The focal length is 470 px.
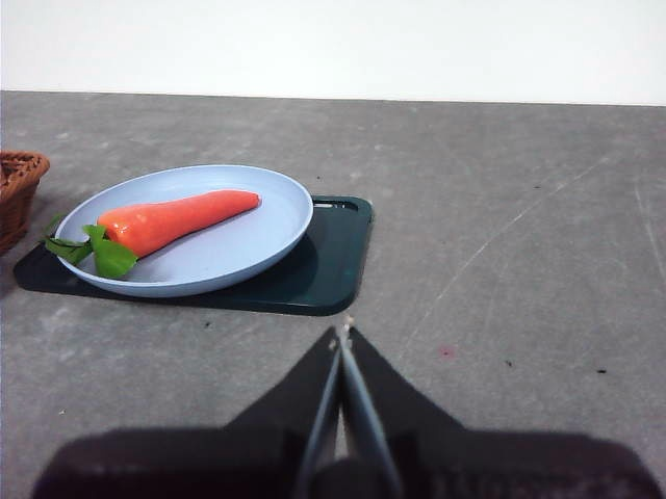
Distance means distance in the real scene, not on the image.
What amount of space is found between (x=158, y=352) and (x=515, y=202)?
343 millimetres

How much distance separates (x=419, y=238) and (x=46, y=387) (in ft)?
0.949

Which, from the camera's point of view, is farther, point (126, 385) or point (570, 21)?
point (570, 21)

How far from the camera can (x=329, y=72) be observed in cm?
74.3

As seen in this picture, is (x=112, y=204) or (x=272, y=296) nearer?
(x=272, y=296)

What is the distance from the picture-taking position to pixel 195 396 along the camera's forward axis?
0.892 ft

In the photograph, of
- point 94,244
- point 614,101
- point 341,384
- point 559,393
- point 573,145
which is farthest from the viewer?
point 614,101

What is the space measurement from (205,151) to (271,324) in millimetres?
336

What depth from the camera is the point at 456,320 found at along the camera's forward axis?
320mm

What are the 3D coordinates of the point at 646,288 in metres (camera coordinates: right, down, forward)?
(0.222, 0.029, 0.343)

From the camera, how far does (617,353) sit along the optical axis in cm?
29.1

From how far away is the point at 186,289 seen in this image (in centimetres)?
32.0

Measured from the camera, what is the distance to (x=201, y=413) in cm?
26.3

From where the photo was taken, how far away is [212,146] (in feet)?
1.968

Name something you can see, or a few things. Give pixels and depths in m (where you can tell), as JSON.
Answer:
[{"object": "carrot", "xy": [171, 221], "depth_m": 0.374}, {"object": "light blue plate", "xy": [250, 255]}, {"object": "dark tray", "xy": [328, 259], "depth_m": 0.375}]

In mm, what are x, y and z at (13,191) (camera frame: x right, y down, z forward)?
(-257, -44, 369)

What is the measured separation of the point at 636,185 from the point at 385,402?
1.629 ft

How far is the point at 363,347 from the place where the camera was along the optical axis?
11.3 cm
